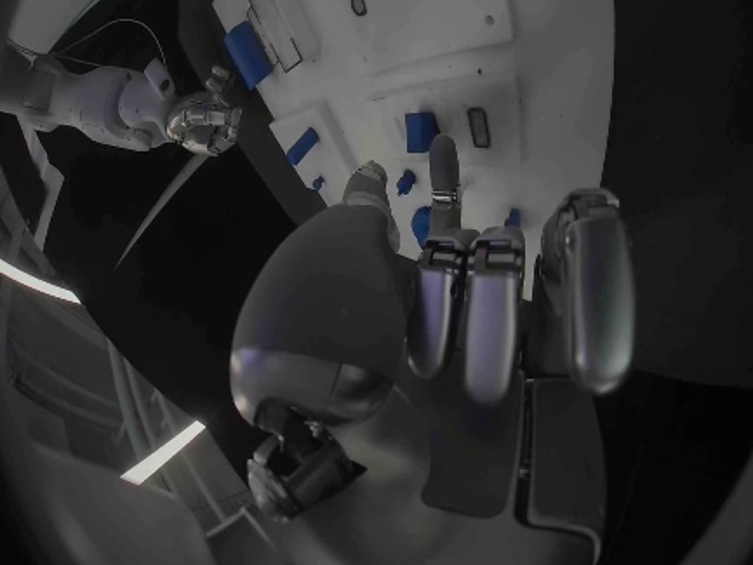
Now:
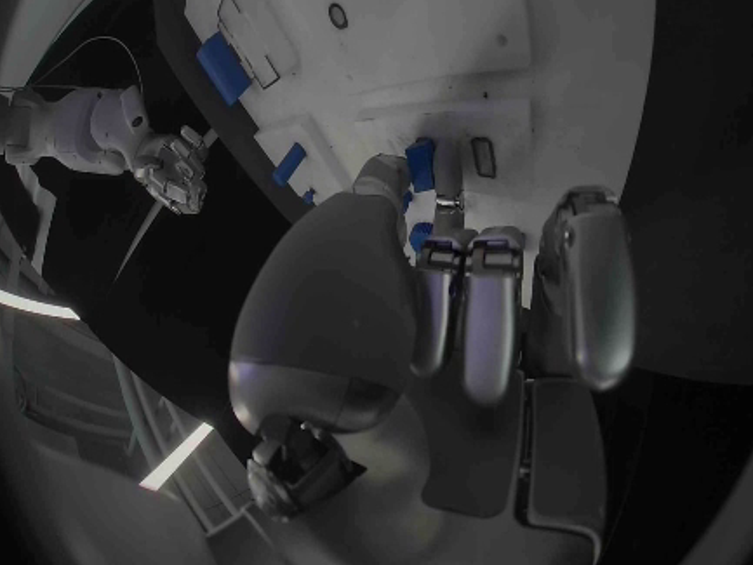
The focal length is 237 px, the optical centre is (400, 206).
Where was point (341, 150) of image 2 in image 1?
[352, 134]
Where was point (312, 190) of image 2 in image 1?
[320, 177]
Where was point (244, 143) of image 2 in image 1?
[258, 134]
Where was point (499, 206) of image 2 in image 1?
[495, 181]
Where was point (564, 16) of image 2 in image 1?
[539, 0]
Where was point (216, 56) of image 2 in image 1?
[242, 42]
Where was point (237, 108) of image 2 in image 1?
[255, 96]
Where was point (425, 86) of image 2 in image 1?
[429, 67]
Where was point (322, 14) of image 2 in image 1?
[345, 3]
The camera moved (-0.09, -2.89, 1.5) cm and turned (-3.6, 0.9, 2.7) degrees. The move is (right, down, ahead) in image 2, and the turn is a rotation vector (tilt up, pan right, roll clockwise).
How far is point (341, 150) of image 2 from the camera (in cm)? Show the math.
Match in image 1: (352, 134)
Lens distortion: too large to triangulate
Depth: about 21.7 cm
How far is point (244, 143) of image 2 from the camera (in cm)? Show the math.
Match in image 1: (258, 134)
Lens distortion: too large to triangulate
Depth: about 40.5 cm
